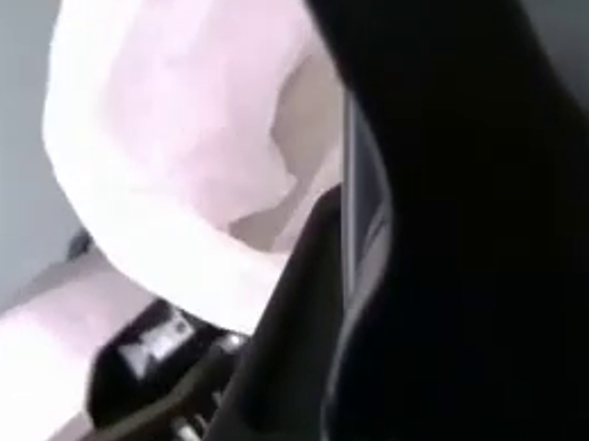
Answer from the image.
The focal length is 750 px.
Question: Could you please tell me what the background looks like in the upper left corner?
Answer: Plain grey, with no clear detail.

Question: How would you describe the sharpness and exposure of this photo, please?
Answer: Blurry, with overexposed bright areas and very dark blacks.

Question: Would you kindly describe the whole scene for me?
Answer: A large, rounded white and pale pink shape with a tan area inside it fills much of the upper left, against a plain grey background. A big black form covers most of the right side, with a thin greyish strip along its edge. At the lower left there is another pale pink area beside a dark object with white and brownish parts.

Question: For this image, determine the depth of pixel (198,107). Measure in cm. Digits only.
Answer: 22.0

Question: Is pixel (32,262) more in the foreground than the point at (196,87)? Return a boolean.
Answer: False

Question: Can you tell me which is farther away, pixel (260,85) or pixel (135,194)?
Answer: pixel (260,85)

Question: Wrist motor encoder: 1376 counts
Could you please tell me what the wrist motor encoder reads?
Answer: 1376 counts.

